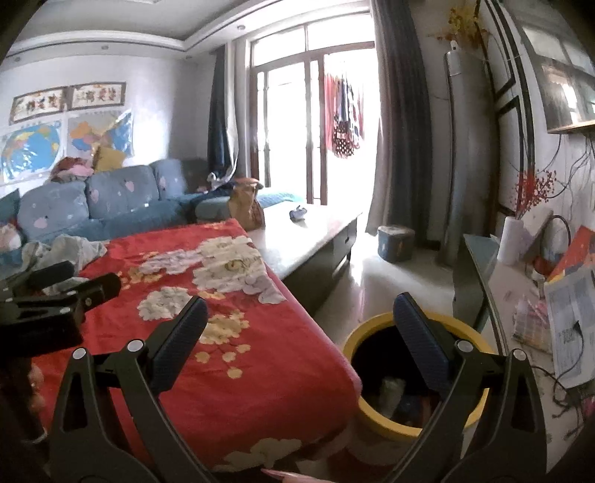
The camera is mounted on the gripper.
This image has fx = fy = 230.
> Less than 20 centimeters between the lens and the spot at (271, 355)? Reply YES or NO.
NO.
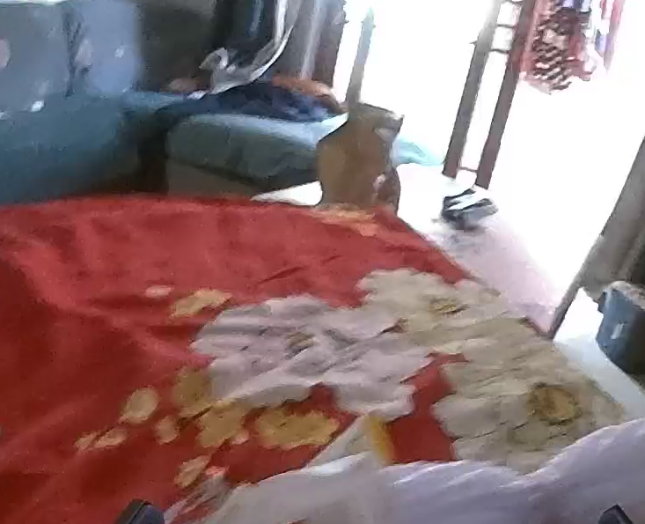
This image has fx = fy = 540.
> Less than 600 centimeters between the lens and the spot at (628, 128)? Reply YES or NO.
YES.
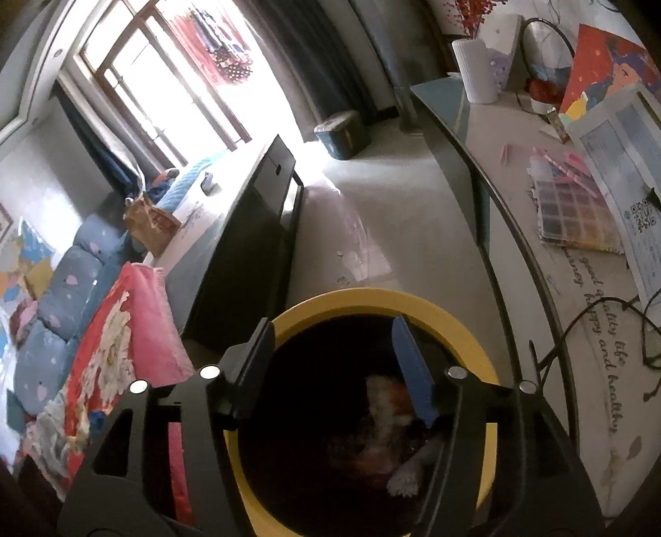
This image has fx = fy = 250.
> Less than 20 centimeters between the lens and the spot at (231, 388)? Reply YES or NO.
YES.
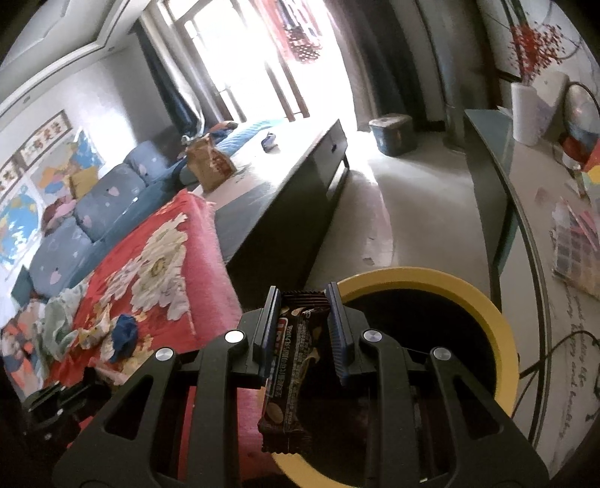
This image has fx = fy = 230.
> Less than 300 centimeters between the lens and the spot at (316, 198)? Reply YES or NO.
YES.
